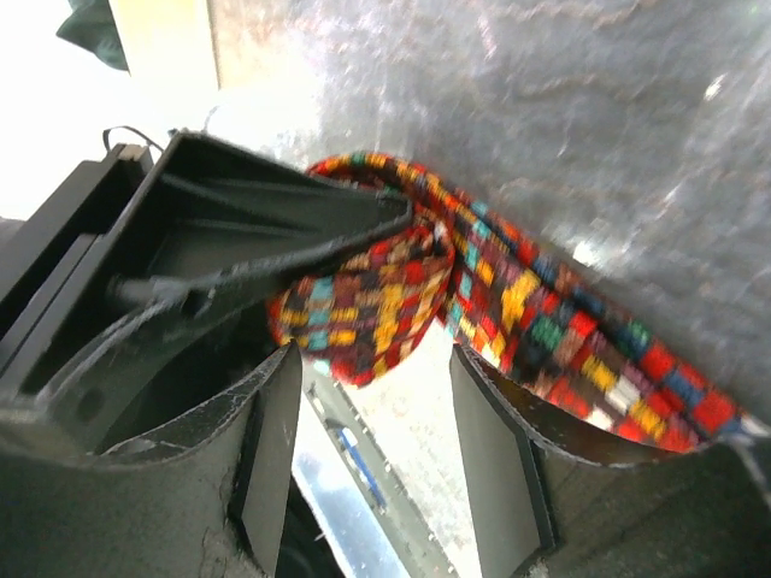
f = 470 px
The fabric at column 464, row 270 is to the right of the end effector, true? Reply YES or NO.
YES
